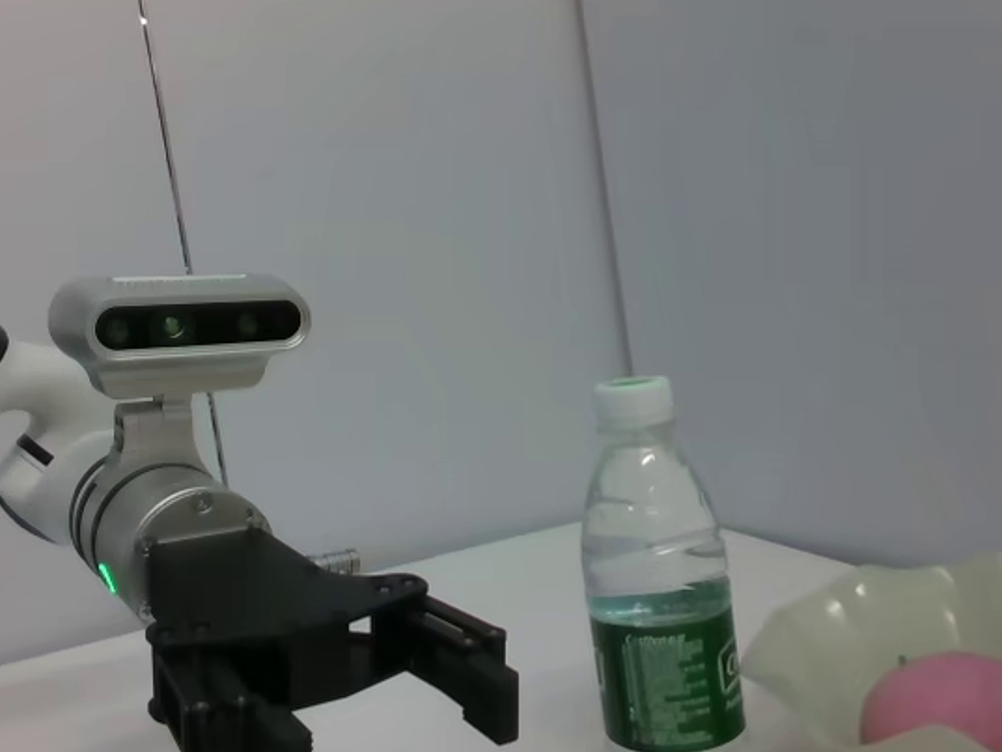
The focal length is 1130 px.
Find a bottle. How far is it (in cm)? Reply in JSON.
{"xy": [661, 616], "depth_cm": 45.6}
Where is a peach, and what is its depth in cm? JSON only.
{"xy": [932, 696], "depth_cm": 42.5}
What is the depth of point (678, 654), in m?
0.455
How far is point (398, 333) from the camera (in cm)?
90.9
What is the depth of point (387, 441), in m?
0.913
